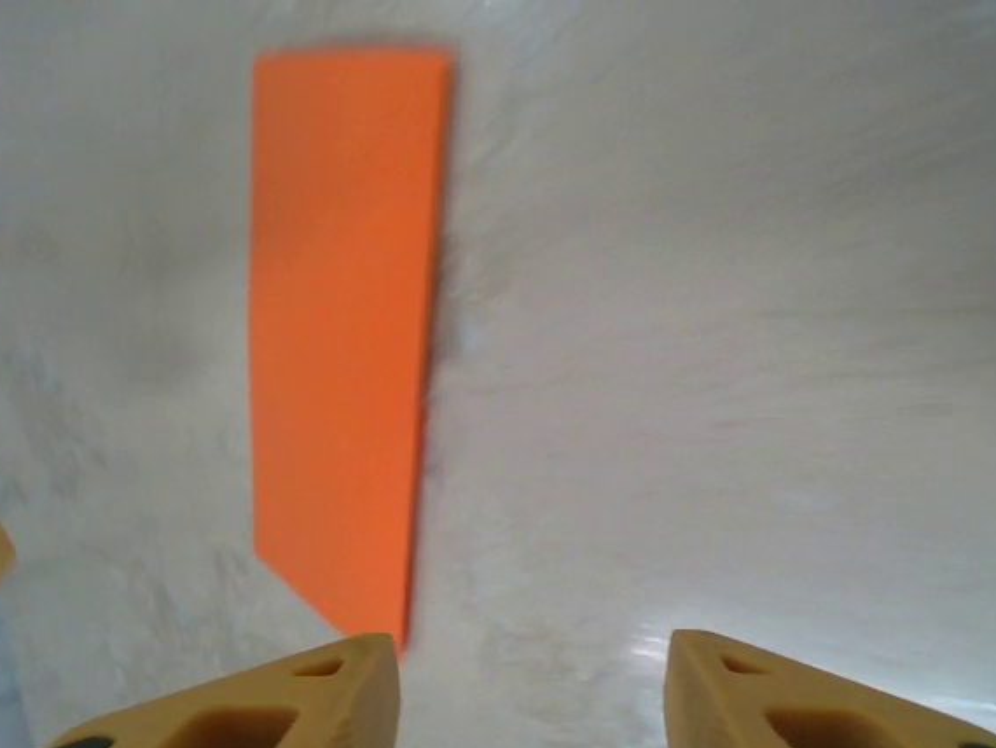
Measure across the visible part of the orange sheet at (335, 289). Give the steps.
True size ≈ 20.3 cm
Edges: (311, 603), (355, 49)
Apparent size = √((355 - 311)² + (603 - 49)²) = 556 px
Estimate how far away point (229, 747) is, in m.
0.073
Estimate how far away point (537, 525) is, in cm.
19.9
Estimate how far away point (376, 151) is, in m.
0.209
